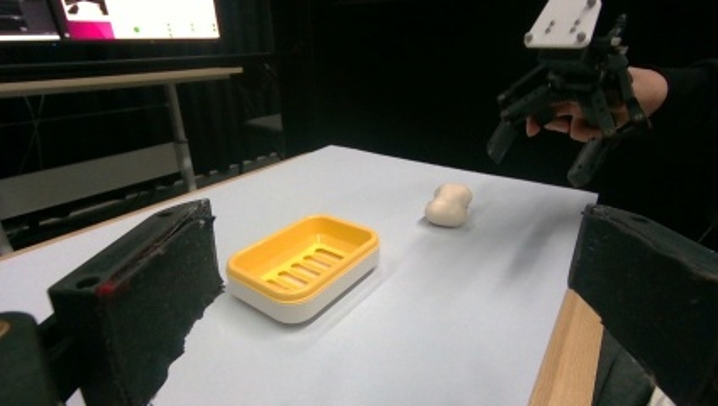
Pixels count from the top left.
Length of the straight line joining point column 24, row 301 and the yellow soap dish at column 303, row 263?

256 millimetres.

Could you tell me how far apart point column 65, row 41 and point column 265, row 357 really are?

1297 millimetres.

Farther one, the yellow soap dish at column 303, row 263 or point column 129, row 71?

Point column 129, row 71.

Which is nearest the camera out of point column 241, row 104 and point column 265, row 357?

Point column 265, row 357.

Looking at this photo, would you say point column 65, row 41 is nearer to the camera than point column 371, row 307?

No.

So how far is point column 129, row 71 from point column 556, row 303?

1293 millimetres.

